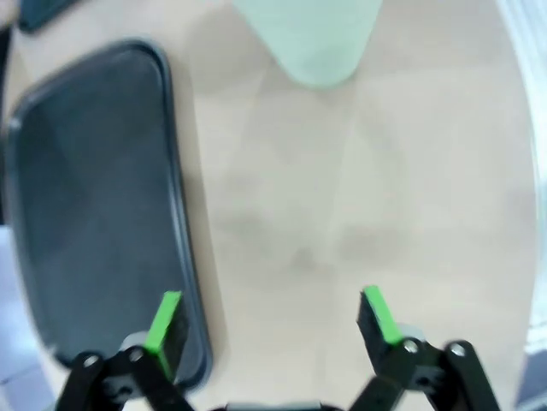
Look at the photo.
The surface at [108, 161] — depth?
Maybe 26.4cm.
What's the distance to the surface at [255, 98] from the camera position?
23.6cm from the camera.
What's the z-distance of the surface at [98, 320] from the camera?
That's 28.6cm.
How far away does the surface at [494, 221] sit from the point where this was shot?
Maybe 20.8cm.
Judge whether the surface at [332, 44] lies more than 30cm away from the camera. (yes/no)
No.
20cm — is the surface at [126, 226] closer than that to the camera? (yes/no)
No.
